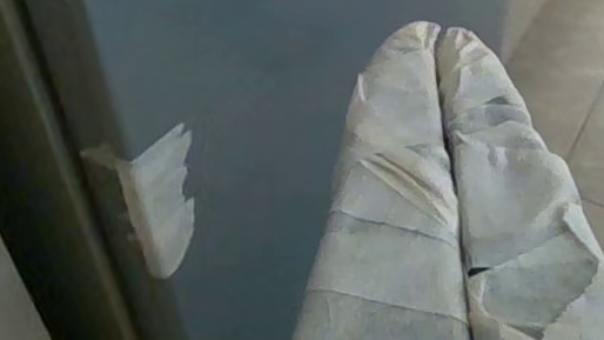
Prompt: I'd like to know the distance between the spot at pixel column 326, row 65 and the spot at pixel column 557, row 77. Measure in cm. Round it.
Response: ~86 cm

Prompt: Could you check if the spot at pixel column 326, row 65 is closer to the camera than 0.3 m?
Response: No

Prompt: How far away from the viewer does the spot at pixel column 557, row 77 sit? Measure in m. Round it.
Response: ~1.29 m

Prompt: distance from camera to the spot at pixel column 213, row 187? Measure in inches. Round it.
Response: ~19 in

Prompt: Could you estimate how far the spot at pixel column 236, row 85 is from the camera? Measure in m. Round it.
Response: ~0.45 m

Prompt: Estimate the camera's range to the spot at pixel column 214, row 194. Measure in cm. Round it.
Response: ~48 cm

